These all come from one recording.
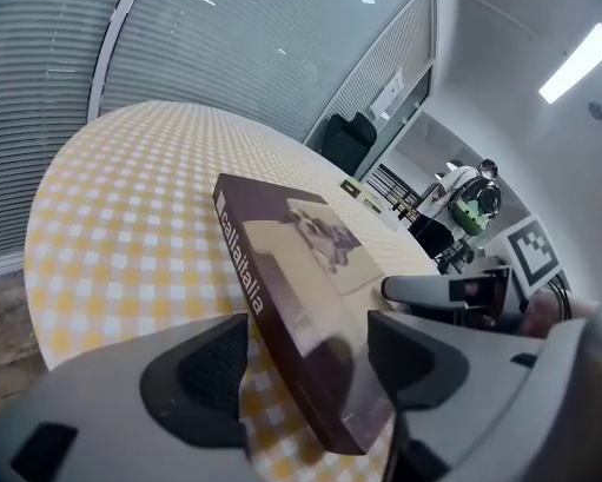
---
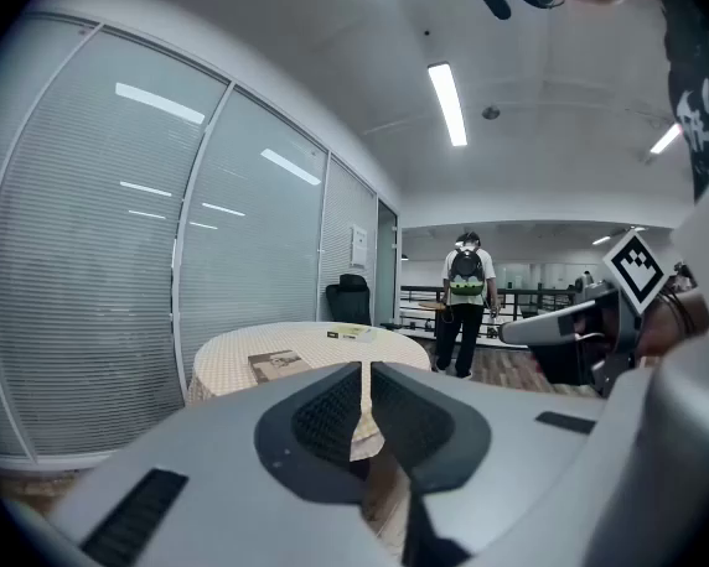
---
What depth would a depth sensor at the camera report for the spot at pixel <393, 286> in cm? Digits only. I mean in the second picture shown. 338.6
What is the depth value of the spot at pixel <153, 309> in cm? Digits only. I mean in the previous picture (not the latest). 8.5
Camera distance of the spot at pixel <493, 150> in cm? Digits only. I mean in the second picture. 217.9
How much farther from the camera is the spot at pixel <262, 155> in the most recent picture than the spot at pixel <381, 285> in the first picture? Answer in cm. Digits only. 93.2
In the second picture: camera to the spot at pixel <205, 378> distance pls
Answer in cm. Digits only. 43.4
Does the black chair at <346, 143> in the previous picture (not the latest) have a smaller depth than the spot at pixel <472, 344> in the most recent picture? Yes.
